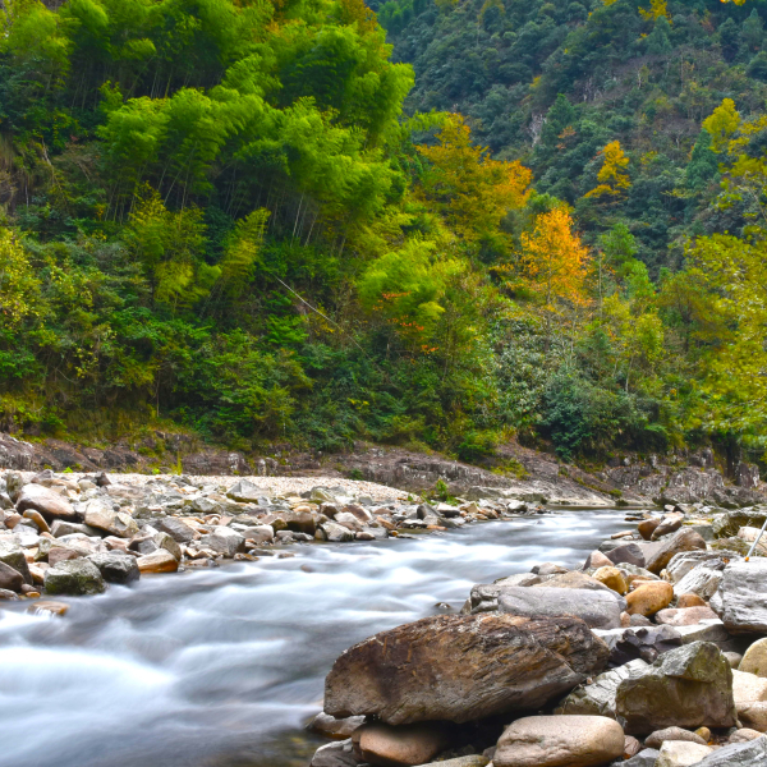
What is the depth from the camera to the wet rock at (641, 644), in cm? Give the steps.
Edge pixels: (611, 648), (682, 641)
True span parallel to the image plane ≈ 36.9 cm
Span in pixels = sqrt((682 - 611)^2 + (648 - 641)^2) = 71 px
Focal length ≈ 660 px
Distance from the camera = focal length * true span / span in pixels = 660 * 36.9 / 71 = 343.0 cm
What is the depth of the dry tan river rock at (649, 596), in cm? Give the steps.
Edge pixels: (627, 611), (672, 585)
True span parallel to the image plane ≈ 35.6 cm
Span in pixels = sqrt((672 - 627)^2 + (611 - 585)^2) = 52 px
Distance from the camera = focal length * true span / span in pixels = 660 * 35.6 / 52 = 451.8 cm
